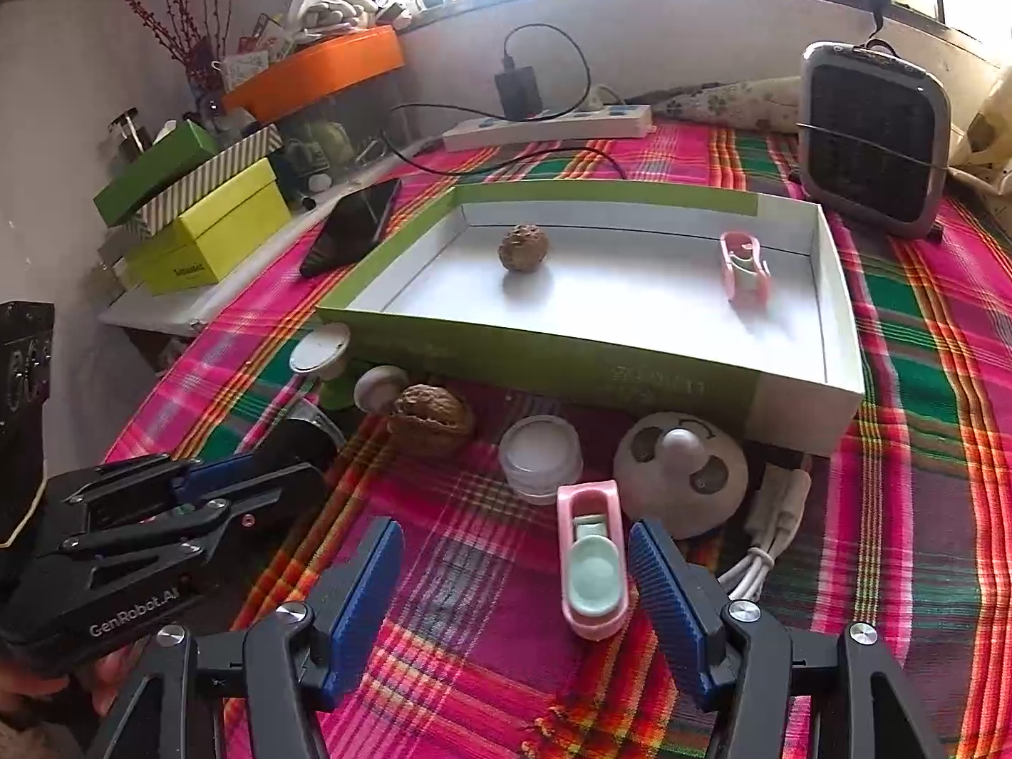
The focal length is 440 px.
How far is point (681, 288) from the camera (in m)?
0.20
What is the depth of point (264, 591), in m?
0.15
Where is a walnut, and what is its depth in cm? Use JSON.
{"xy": [524, 246], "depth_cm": 22.5}
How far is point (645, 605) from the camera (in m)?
0.10
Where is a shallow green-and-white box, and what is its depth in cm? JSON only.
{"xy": [628, 320], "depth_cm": 19.8}
